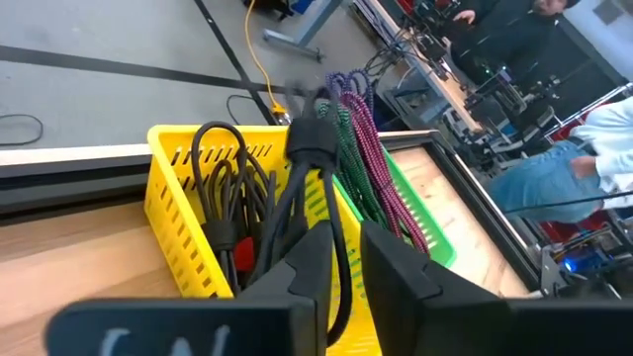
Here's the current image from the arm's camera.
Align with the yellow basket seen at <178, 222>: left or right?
left

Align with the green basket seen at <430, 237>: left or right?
right

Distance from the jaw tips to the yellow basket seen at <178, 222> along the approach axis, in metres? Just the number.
0.031

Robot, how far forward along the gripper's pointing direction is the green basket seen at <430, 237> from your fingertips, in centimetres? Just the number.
16.6

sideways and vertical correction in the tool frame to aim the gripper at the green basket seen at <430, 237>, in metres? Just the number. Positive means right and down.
[0.093, 0.096]

